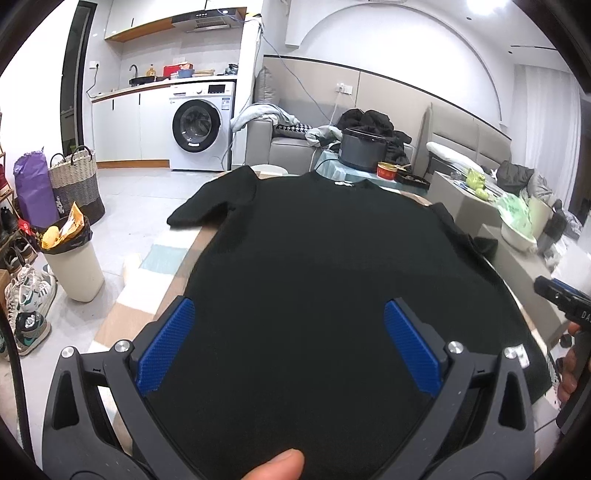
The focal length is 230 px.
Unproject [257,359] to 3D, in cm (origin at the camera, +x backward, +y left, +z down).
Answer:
(-21.5, 3.1, 12.9)

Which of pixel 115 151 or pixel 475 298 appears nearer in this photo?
pixel 475 298

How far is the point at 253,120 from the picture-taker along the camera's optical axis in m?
1.768

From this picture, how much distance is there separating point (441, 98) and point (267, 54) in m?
2.465

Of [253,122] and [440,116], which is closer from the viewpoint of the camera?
[253,122]

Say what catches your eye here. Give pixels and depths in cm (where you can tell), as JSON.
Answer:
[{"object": "grey pot", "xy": [364, 153], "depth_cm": 131.0}, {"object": "full waste bin", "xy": [74, 266]}, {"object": "pastel checked table cover", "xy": [162, 254], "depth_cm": 36.9}, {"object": "red bowl", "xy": [387, 171], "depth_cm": 122.9}, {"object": "black knit sweater", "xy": [325, 266], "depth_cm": 35.9}]

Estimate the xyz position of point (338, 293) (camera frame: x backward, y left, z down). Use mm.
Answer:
(-309, -71, 79)

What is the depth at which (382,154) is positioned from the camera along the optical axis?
1301mm

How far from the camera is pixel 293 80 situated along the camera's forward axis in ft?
7.575

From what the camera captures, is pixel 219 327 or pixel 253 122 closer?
pixel 219 327

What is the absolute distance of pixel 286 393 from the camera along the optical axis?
0.185 m

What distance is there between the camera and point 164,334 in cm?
8.3

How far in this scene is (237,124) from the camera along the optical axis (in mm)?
1792

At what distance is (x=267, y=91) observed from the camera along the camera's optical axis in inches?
75.76

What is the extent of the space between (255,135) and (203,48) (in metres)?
1.588

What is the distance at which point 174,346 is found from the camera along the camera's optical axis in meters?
0.090

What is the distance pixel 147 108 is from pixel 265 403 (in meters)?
2.834

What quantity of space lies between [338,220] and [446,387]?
1.506 ft
